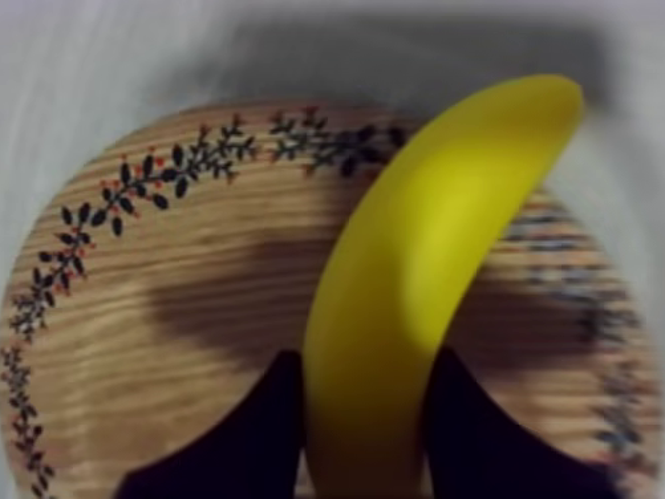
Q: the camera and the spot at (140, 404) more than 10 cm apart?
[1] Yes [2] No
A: [1] Yes
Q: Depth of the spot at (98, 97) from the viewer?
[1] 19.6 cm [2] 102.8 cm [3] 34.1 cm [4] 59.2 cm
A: [1] 19.6 cm
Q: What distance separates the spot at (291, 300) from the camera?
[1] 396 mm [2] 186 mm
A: [2] 186 mm
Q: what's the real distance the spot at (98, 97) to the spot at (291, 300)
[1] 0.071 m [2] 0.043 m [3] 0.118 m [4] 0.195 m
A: [3] 0.118 m
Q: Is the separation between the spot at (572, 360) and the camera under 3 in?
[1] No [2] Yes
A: [1] No
